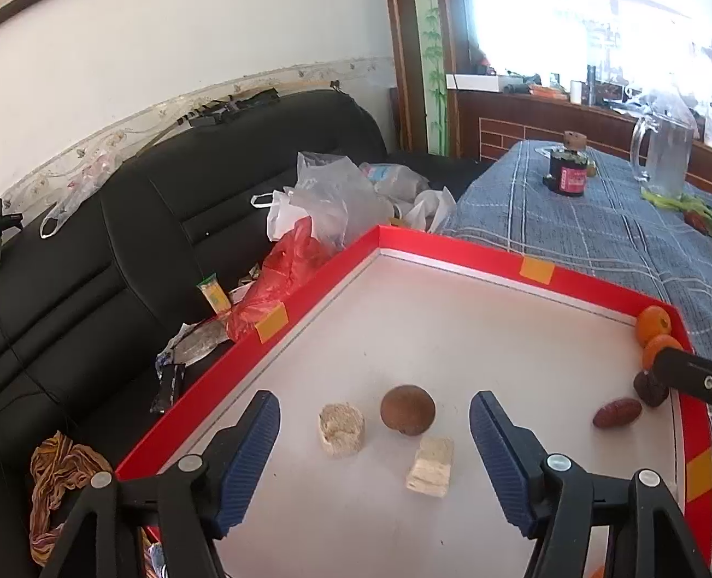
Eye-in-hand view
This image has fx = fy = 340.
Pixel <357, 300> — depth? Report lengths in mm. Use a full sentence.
Looking through the camera, pixel <357, 300> is about 236 millimetres away.
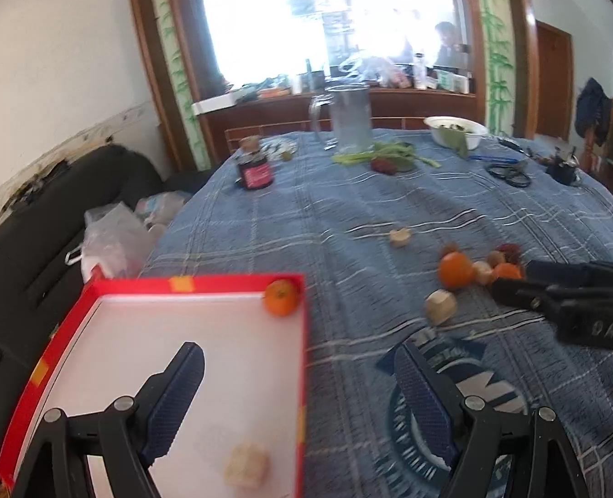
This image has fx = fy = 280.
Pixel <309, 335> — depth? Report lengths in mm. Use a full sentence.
Looking through the camera, pixel <309, 335> is about 225 millimetres away.
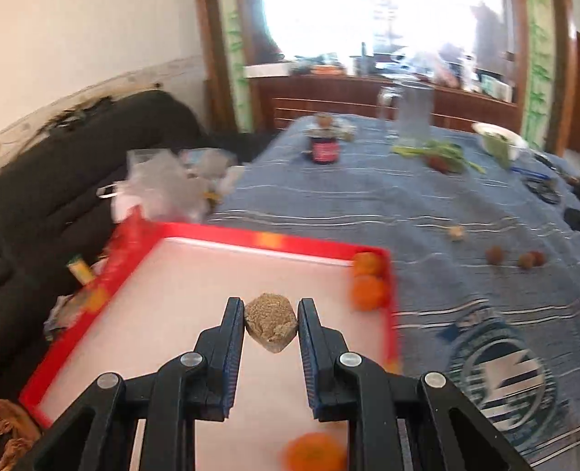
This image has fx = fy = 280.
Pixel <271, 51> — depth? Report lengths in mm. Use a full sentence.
Looking through the camera, pixel <271, 51> is about 1230 millimetres away.
